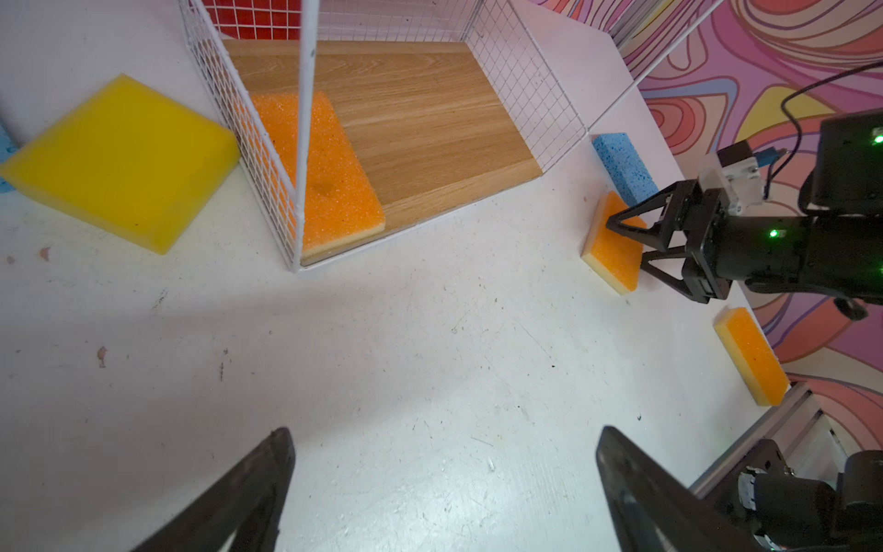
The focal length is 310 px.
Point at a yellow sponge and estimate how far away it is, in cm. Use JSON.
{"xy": [133, 162], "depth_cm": 18.2}
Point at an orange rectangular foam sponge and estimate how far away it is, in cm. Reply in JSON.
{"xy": [752, 355], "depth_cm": 43.7}
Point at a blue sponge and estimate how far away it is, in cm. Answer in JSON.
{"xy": [614, 148], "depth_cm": 46.7}
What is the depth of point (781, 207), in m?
0.520
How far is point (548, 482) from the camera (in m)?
0.256
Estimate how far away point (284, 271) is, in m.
0.223
